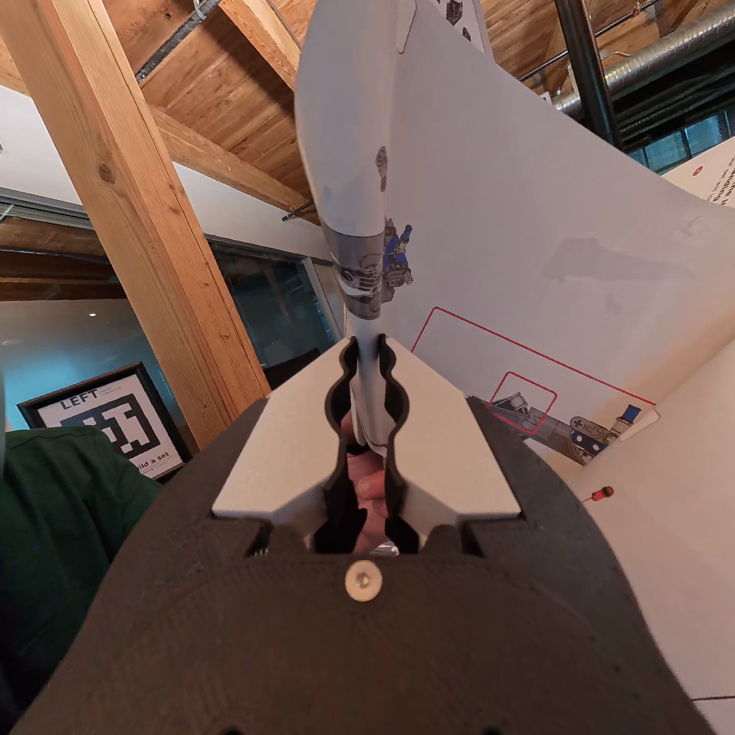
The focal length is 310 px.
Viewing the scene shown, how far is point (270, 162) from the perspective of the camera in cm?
382.6

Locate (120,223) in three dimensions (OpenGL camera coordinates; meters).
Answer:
(-0.595, 0.346, -0.743)

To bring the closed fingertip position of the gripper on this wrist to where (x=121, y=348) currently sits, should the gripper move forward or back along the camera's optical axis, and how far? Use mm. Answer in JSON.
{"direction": "forward", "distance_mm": 1727}

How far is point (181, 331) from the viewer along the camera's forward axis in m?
0.77

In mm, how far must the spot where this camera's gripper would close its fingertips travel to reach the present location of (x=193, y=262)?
839

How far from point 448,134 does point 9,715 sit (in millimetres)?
571

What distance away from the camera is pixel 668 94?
12.913ft

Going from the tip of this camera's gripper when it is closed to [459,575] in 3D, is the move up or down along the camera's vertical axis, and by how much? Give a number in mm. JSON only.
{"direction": "down", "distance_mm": 49}

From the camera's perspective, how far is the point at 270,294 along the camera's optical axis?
3731 millimetres

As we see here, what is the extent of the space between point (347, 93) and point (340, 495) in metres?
0.09

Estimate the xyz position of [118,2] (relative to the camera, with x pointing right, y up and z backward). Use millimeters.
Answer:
(-1483, 2175, -1839)

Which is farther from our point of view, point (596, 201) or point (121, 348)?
point (121, 348)

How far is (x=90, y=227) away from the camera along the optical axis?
2.02 metres

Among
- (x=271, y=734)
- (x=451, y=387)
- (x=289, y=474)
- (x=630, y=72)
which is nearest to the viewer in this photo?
(x=271, y=734)

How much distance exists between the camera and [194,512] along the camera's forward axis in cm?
6.3

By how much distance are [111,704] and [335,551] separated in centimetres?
21.6

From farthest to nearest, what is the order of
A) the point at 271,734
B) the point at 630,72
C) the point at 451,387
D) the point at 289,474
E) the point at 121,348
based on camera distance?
the point at 630,72, the point at 121,348, the point at 451,387, the point at 289,474, the point at 271,734

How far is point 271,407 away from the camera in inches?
3.53

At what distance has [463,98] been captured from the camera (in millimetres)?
107

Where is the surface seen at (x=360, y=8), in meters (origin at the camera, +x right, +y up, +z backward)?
(-0.001, 0.071, -0.061)

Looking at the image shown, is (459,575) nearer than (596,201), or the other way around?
(459,575)

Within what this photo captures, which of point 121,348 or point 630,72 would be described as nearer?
point 121,348

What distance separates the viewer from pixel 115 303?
1963mm

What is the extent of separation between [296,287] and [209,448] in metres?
4.47

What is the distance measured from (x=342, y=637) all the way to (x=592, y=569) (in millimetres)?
45

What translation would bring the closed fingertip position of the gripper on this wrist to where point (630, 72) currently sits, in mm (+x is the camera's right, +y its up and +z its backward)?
(2908, 3254, -3260)
